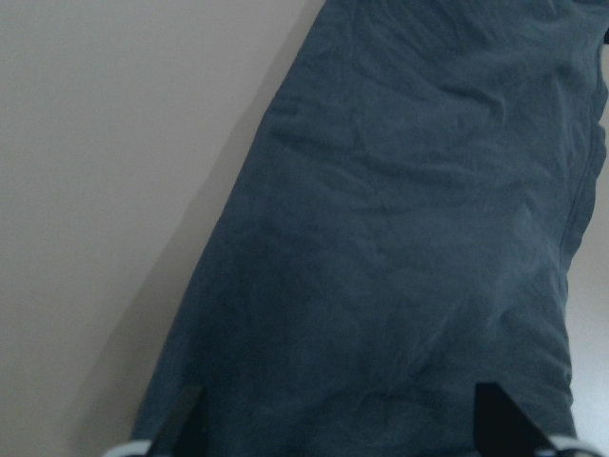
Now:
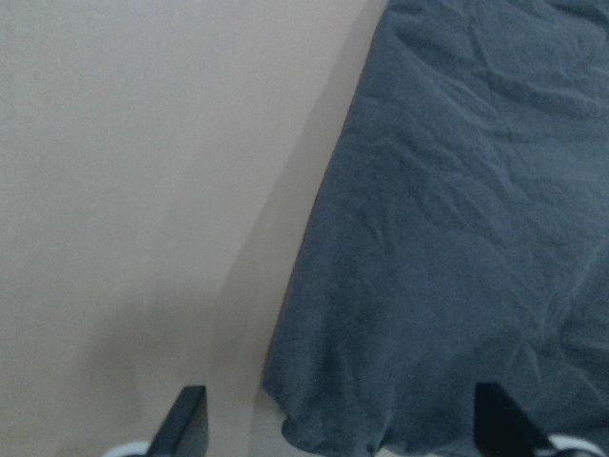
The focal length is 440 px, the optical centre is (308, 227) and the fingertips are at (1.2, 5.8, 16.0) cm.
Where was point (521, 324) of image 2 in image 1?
[367, 378]
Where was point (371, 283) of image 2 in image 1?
[229, 351]
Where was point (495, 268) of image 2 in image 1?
[348, 331]
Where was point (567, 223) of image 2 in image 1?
[428, 285]
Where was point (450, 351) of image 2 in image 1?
[301, 406]
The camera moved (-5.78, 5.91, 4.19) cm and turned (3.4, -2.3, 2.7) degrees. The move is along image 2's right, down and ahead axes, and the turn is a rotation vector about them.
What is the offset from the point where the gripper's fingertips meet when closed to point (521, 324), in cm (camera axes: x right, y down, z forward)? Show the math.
Same point in image 1: (367, 378)
Lens distortion: small
Corrected for the turn = (367, 378) rotated by (-3.4, 2.3, -2.7) degrees = (395, 405)
Parallax in x = 395 - 521 = -126 px
Pixels from centre = 395 - 308 = 87 px
Depth = (focal length * move right - pixels from centre * move ahead) / parallax = (440 * (-5.78) - 87 * 4.19) / (-126) = (-2543.2 - 364.53) / (-126) = -2907.73 / (-126) = 23.1 cm
Right of the camera = (x - centre x) * depth / focal length = (521 - 308) * 23.1 / 440 = 11.2 cm
Down from the camera = (y - centre y) * depth / focal length = (324 - 227) * 23.1 / 440 = 5.1 cm
Offset = (right, down, depth) - fingertips = (11.2, 5.1, 23.1) - (1.2, 5.8, 16.0) = (10.0, -0.7, 7.1) cm
Between the fingers? no
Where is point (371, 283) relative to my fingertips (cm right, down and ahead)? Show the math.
Same point in image 1: (229, 351)
Lens distortion: small
Corrected for the turn = (229, 351) rotated by (-3.4, 2.3, -2.7) degrees = (252, 382)
Parallax in x = 252 - 371 = -119 px
Pixels from centre = 252 - 308 = -56 px
Depth = (focal length * move right - pixels from centre * move ahead) / parallax = (440 * (-5.78) - (-56) * 4.19) / (-119) = (-2543.2 - (-234.64)) / (-119) = -2308.56 / (-119) = 19.4 cm
Right of the camera = (x - centre x) * depth / focal length = (371 - 308) * 19.4 / 440 = 2.8 cm
Down from the camera = (y - centre y) * depth / focal length = (283 - 227) * 19.4 / 440 = 2.5 cm
Offset = (right, down, depth) - fingertips = (2.8, 2.5, 19.4) - (1.2, 5.8, 16.0) = (1.6, -3.3, 3.4) cm
Between the fingers? no
